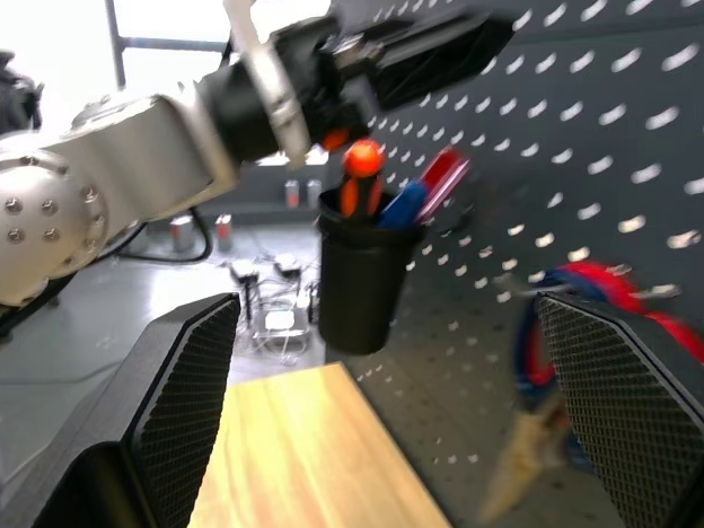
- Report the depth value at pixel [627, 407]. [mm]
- 74 mm
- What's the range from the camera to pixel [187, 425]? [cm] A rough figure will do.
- 7 cm
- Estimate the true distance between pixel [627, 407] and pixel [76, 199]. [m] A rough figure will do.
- 0.19 m
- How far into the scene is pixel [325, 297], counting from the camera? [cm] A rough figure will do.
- 32 cm
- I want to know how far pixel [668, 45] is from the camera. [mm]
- 184 mm
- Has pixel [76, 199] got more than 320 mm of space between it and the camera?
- no
